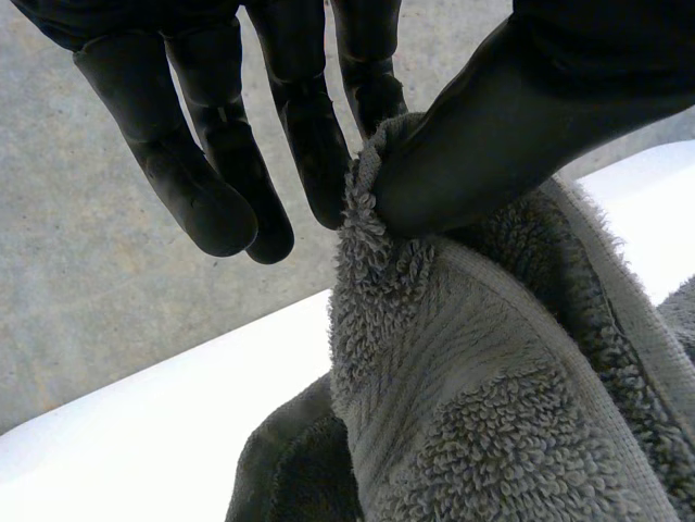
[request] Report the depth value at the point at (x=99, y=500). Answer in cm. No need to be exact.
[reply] about 36 centimeters
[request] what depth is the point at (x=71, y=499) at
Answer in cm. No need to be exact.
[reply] about 38 centimeters
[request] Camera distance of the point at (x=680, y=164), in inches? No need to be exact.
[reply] about 27 inches
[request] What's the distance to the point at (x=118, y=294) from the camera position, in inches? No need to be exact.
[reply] about 23 inches
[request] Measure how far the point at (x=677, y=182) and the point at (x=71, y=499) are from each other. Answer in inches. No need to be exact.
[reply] about 33 inches
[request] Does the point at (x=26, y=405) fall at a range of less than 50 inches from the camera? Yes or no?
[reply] yes
